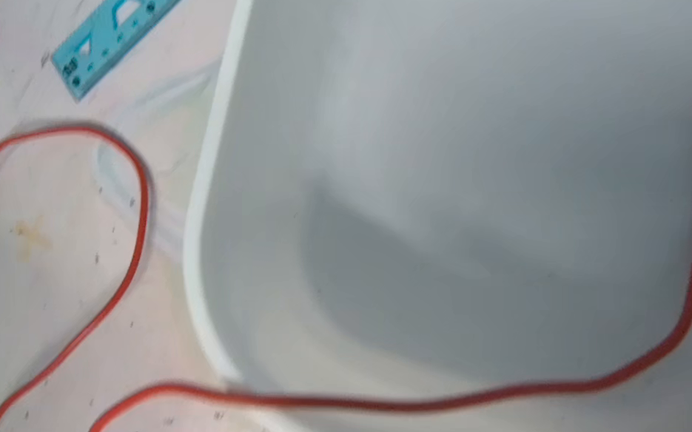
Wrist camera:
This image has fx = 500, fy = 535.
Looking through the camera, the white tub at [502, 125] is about 0.189 m away.
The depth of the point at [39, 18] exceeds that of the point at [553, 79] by 0.057 m.
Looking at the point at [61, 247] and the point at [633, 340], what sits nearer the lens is the point at [633, 340].
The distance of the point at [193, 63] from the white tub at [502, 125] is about 0.135 m.
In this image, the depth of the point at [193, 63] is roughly 0.221 m.
